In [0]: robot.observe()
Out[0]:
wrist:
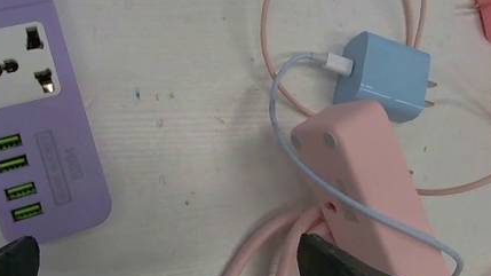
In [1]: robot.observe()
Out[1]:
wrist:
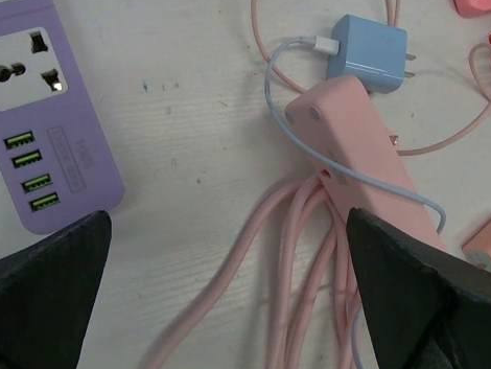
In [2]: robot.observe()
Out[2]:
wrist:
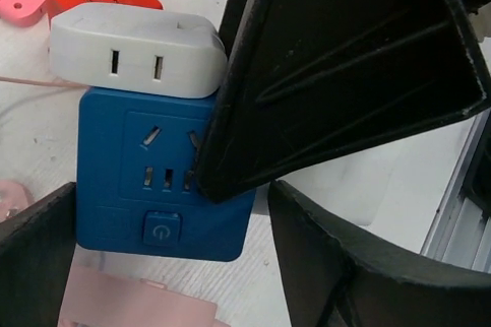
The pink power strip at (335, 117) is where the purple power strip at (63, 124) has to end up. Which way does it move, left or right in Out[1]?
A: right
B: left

A

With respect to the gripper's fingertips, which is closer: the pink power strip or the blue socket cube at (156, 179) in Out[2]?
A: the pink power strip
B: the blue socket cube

B

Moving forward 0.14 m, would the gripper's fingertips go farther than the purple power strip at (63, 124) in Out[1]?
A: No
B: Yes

B

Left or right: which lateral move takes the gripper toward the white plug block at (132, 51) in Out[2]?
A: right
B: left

B

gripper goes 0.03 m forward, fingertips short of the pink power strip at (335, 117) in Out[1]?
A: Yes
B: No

A

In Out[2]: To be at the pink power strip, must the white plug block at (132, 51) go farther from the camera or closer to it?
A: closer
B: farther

B

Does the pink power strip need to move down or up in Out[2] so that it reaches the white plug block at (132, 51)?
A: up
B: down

A

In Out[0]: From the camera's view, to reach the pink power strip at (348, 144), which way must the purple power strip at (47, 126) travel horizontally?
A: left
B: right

B

